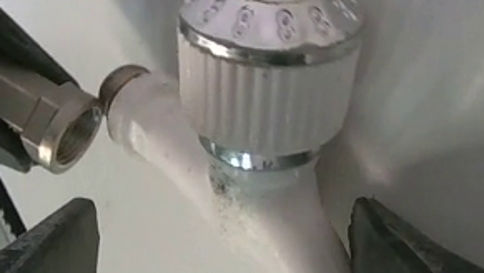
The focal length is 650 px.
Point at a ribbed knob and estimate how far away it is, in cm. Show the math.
Location: (268, 39)
Edge pixels: (180, 65), (355, 65)
Span in pixels = 355 - 180 = 175 px
Physical span ≈ 3.5 cm
Distance = focal length × physical span / span in pixels = 650 × 3.5 / 175 = 13.0 cm
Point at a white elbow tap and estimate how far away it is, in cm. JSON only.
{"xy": [238, 129], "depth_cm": 12.9}
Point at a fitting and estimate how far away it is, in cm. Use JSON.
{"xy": [54, 117], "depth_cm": 18.5}
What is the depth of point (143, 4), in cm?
22.1
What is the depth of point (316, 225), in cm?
14.6
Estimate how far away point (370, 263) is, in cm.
13.0
